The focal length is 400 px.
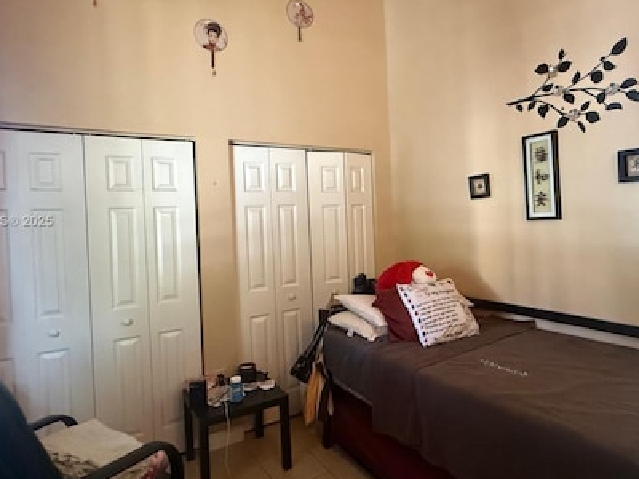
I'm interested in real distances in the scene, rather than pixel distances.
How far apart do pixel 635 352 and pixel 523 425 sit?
2.97 ft

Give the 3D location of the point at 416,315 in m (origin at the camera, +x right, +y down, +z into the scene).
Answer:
(0.54, 0.41, 2.12)

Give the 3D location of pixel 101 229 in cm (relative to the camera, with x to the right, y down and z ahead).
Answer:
(-120, -7, 237)

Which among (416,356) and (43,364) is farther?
(43,364)

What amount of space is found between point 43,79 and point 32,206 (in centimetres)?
67

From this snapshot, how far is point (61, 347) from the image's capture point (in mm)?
2298

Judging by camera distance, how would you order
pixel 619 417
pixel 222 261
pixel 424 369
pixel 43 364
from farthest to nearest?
pixel 222 261 → pixel 43 364 → pixel 424 369 → pixel 619 417

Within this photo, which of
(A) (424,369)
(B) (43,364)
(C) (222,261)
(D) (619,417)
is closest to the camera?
(D) (619,417)

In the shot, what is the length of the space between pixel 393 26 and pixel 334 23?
525mm

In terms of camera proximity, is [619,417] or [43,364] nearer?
[619,417]

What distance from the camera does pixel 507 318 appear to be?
2390 millimetres

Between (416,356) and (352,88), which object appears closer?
(416,356)

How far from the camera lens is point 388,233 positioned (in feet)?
11.0

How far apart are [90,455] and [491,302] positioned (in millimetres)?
2194

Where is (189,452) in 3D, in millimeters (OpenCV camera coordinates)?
(-767, 1295, 2586)

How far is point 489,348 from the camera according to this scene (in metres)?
1.93

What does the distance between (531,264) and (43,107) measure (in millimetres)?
2813

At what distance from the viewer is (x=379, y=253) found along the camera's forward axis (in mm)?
3291

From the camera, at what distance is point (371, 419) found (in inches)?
84.6

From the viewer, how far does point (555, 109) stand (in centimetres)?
201

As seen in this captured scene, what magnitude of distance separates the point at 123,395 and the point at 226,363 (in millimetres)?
582

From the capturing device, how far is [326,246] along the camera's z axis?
305 centimetres

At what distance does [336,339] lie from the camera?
95.9 inches
